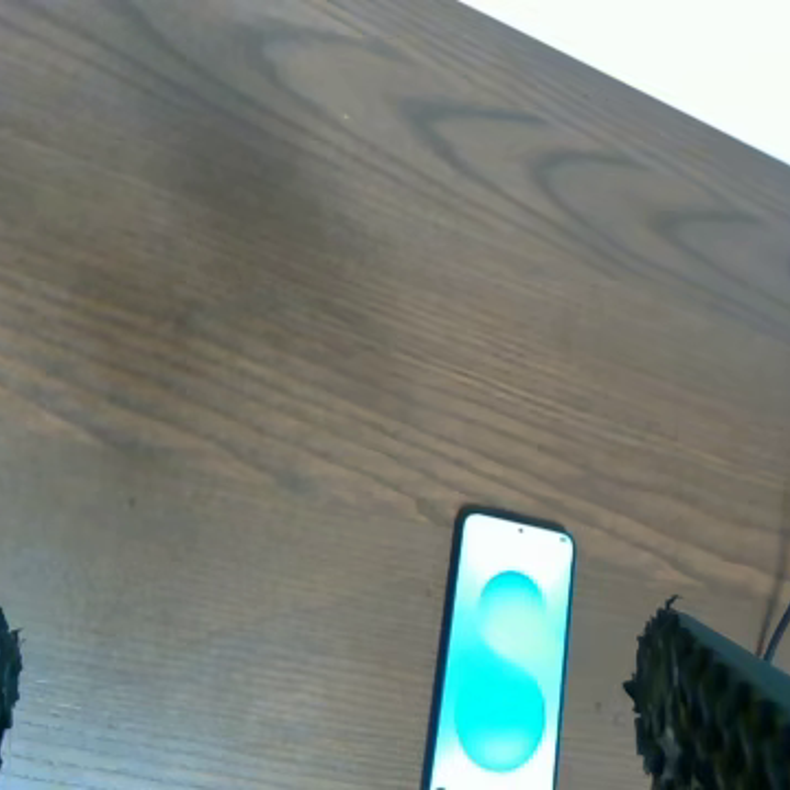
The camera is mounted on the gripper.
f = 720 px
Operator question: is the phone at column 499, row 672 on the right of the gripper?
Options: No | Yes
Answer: Yes
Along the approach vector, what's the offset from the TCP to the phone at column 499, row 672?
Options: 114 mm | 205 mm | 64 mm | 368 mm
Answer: 205 mm
